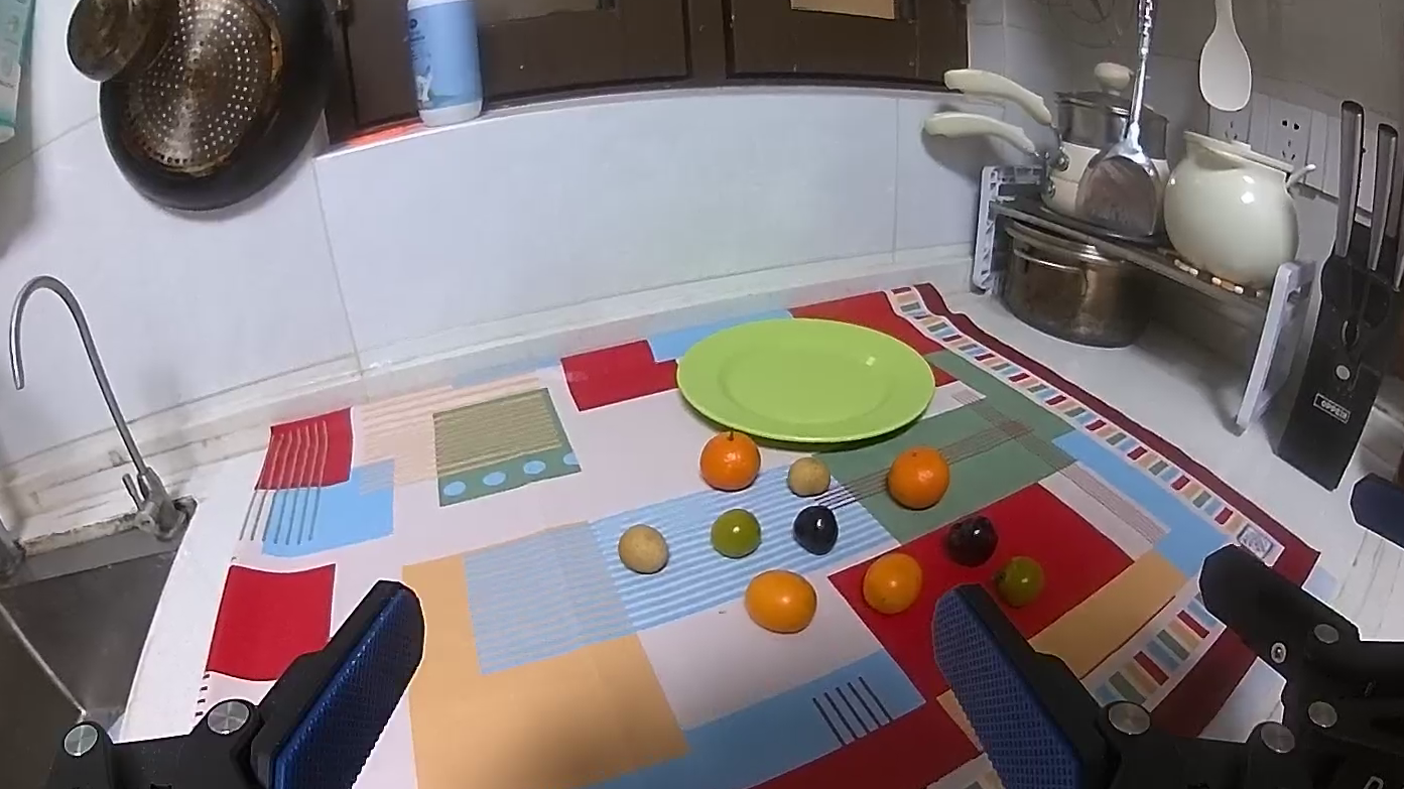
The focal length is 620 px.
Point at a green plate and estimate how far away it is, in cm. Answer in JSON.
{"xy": [777, 379], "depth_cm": 53.3}
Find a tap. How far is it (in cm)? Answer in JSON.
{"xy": [161, 516], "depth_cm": 39.8}
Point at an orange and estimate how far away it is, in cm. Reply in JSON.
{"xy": [895, 574], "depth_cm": 30.1}
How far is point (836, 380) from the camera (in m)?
0.526
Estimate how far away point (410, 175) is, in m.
0.463
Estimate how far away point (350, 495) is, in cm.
42.9
